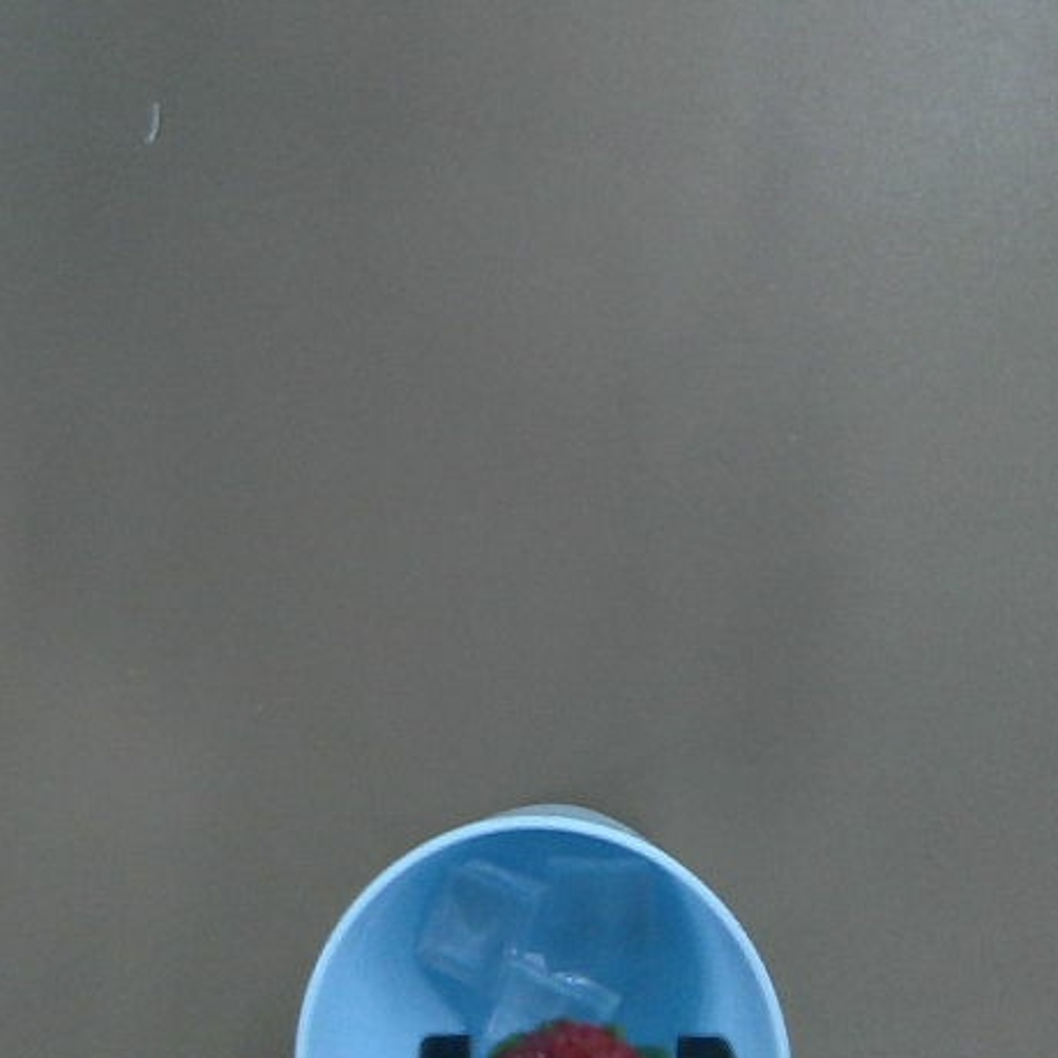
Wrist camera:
For the ice at 482,918, the width is 2.1 cm.
The estimated depth of the ice at 482,918 from the camera is 24.0 cm.
